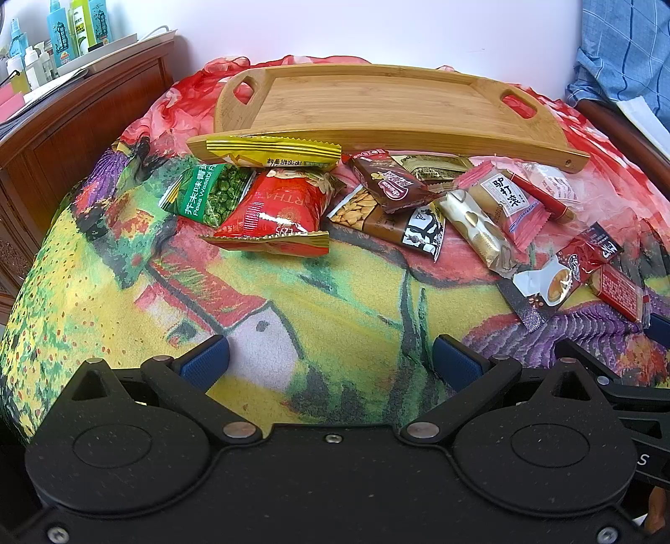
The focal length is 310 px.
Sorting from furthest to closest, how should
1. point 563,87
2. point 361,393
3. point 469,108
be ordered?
point 563,87, point 469,108, point 361,393

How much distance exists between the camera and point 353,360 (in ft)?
0.478

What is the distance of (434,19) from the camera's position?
50.3cm

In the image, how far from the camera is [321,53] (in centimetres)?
58.3

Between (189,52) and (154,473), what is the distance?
805mm

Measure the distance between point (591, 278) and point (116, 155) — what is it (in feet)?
1.634

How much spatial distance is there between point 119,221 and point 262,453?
0.753ft

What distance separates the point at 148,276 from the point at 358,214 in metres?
0.139

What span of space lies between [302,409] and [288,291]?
2.53 inches

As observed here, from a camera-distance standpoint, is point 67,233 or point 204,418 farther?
point 67,233

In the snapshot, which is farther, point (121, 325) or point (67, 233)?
point (67, 233)

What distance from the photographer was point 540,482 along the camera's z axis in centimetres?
3.6

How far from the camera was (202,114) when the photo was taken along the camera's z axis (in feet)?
1.076

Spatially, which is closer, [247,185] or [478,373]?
[478,373]

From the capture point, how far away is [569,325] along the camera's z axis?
0.150m

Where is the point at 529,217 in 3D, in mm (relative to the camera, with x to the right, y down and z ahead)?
(134, -32, 182)

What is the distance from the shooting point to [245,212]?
15.2 centimetres

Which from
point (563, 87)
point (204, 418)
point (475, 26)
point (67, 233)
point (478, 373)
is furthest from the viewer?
point (563, 87)

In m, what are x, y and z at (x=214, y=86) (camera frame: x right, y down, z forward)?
(-0.188, -0.281, 0.411)

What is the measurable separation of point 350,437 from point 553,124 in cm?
37.0

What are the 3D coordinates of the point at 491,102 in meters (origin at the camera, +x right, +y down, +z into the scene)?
(0.220, -0.226, 0.353)

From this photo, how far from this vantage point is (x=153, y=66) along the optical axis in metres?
0.440

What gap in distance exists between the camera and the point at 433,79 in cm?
40.4
